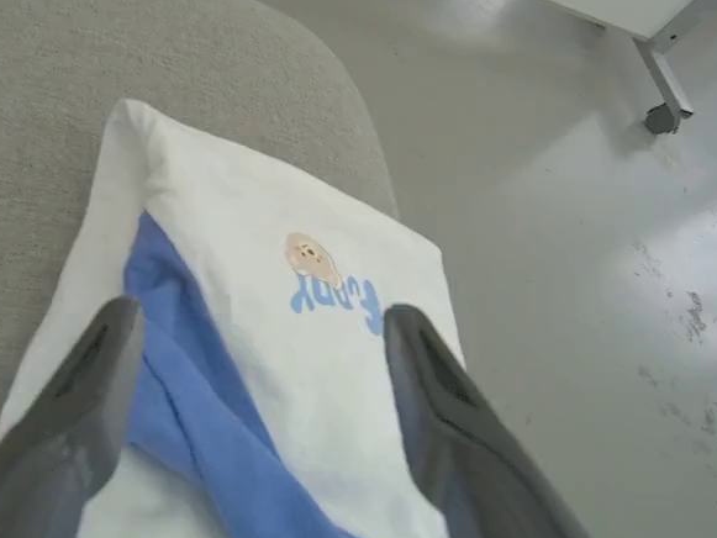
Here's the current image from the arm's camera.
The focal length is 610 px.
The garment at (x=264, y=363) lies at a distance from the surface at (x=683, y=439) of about 882 millimeters.
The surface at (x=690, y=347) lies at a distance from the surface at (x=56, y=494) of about 1084 millimeters.
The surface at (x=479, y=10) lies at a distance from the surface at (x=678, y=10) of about 369 millimeters.
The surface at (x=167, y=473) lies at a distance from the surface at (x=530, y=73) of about 1146 millimeters.
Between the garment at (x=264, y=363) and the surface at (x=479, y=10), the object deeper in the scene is the surface at (x=479, y=10).
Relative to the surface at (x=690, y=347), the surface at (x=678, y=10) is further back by 237 millimeters.
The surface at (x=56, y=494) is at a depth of 65 millimeters.
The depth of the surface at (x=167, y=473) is 171 millimeters.
